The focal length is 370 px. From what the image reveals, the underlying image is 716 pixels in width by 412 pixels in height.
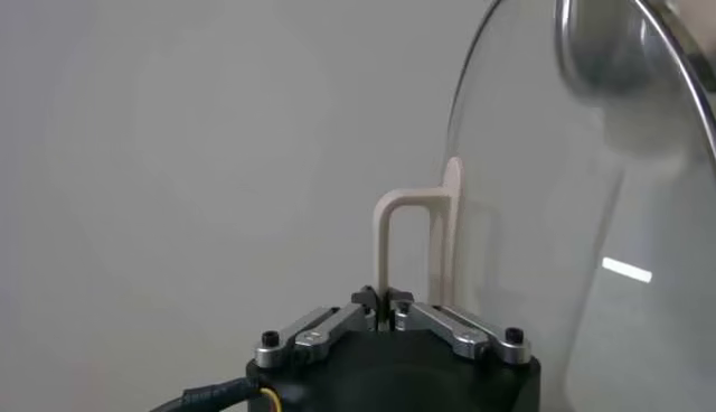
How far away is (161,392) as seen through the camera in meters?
0.684

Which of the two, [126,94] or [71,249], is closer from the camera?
[126,94]

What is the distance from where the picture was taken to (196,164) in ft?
1.940

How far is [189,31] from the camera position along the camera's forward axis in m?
0.548

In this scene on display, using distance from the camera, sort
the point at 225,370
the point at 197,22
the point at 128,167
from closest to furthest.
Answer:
the point at 197,22 → the point at 128,167 → the point at 225,370

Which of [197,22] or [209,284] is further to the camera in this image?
[209,284]

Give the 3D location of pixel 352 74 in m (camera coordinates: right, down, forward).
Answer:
(-0.013, -0.199, 0.541)

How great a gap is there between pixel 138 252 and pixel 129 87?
27.3 centimetres

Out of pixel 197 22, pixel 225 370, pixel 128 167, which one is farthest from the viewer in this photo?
pixel 225 370

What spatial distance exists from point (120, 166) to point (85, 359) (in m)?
0.382

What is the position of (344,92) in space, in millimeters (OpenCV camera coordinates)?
(-26, -174, 548)

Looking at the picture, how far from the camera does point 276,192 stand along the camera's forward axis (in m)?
0.590

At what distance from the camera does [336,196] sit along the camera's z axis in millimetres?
583

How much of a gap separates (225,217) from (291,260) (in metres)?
0.130

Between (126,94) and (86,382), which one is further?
(86,382)

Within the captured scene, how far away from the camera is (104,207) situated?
619 millimetres

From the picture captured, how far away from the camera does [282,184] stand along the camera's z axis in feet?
1.924

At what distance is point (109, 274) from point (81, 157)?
207 mm

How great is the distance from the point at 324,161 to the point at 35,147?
1.593 ft

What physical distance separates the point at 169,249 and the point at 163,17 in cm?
36.6

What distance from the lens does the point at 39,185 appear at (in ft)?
2.023

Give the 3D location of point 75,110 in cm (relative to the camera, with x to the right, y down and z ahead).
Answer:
(-46.2, -16.0, 58.7)

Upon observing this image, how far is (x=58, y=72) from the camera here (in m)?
0.574
